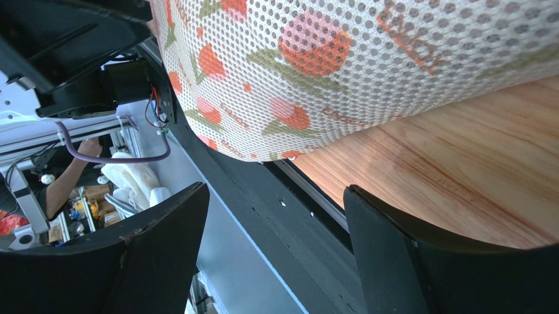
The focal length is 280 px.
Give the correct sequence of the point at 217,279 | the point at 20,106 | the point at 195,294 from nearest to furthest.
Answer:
the point at 20,106 → the point at 217,279 → the point at 195,294

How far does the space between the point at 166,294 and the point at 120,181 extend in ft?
2.573

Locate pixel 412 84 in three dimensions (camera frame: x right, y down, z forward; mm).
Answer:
(43, -23, 88)

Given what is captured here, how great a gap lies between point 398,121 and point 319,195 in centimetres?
9.1

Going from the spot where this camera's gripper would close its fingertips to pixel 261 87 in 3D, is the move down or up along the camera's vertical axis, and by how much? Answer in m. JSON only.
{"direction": "up", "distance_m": 0.049}

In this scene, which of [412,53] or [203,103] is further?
[203,103]

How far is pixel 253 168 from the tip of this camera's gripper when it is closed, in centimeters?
12.9

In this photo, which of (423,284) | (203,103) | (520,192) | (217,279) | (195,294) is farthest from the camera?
(195,294)

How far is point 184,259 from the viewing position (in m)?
0.113

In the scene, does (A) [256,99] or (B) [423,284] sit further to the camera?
(A) [256,99]

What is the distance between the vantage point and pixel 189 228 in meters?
0.121

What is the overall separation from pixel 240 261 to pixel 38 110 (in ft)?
1.086

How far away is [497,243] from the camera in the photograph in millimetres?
117

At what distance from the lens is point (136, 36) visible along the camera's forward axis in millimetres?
204

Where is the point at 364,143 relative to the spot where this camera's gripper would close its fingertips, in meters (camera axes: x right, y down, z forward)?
(0.050, -0.024, 0.009)

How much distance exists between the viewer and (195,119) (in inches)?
8.37

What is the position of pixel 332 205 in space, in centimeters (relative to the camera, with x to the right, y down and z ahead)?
(4.1, 3.5, 20.1)

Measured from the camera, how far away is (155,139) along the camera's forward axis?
622 mm

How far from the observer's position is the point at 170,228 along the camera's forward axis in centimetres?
9.9

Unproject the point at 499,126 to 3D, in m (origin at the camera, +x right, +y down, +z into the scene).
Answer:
(0.083, -0.011, 0.103)

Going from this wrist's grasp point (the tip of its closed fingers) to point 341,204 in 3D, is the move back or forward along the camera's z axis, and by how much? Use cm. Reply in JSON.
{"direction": "forward", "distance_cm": 4.2}

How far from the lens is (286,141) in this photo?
163 millimetres

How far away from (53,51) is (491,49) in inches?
9.78

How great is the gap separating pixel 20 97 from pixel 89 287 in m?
0.426

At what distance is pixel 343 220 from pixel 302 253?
6.9 centimetres

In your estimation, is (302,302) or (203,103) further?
(302,302)

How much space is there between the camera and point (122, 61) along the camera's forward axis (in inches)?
17.18
